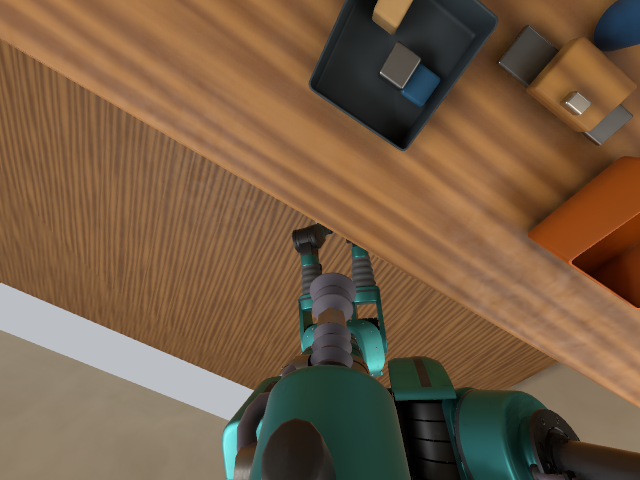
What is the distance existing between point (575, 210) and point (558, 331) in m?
0.334

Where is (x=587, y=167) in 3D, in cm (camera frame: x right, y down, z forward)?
(42.2, -11.4, 35.8)

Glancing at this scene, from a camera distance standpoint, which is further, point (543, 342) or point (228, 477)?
point (543, 342)

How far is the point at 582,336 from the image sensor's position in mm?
514

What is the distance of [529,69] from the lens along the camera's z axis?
0.296m

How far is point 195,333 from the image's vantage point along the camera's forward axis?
195.7 cm

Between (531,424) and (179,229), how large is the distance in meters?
1.695

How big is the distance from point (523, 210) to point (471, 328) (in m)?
1.541

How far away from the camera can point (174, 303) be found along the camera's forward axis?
1.808 metres

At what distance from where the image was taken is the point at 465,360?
5.739ft

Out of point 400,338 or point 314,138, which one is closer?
point 314,138

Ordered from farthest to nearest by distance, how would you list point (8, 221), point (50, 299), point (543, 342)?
point (50, 299), point (8, 221), point (543, 342)

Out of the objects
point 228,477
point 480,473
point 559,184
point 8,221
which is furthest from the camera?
point 8,221

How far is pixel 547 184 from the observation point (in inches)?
14.79

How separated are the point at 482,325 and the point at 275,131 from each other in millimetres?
1856

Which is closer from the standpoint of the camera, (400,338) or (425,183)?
(425,183)

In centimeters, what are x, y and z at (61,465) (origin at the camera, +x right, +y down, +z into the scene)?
(-213.2, 186.0, 187.2)

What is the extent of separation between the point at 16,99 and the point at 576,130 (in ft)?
7.304

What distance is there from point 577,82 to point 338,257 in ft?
3.995

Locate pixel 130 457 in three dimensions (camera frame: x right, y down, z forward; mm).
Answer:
(-1739, 1995, 2083)

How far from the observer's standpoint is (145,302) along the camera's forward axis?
1.840 meters

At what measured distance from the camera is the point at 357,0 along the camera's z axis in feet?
0.940

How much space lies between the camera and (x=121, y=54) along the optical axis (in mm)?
355
